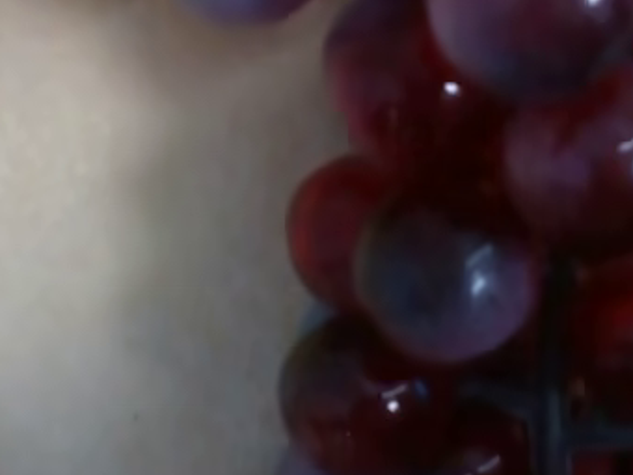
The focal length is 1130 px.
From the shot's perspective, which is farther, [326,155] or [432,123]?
[326,155]

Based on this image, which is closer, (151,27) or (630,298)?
(630,298)

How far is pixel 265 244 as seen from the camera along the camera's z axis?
0.148 m

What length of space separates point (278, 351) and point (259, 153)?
2.6 centimetres

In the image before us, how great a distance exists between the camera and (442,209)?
106 mm

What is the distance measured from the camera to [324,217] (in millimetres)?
120

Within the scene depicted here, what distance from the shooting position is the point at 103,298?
0.484 ft

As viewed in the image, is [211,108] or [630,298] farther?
[211,108]

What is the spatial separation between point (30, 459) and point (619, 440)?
7.7cm

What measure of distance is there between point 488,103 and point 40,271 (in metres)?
0.067

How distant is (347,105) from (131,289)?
4.8cm

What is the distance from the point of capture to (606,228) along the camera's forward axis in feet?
0.332

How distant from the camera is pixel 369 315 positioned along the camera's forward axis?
0.115 meters

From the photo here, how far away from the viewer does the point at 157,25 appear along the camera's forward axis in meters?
0.143

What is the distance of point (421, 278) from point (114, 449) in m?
0.063

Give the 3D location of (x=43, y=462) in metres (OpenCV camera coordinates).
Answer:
(-0.036, 0.030, 0.150)

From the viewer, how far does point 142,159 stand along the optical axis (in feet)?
0.476

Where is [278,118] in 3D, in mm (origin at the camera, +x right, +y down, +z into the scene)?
(-5, -15, 146)

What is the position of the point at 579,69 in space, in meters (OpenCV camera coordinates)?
(0.022, -0.014, 0.095)

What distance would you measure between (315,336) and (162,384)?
1.47 inches

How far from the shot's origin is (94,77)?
5.64 inches
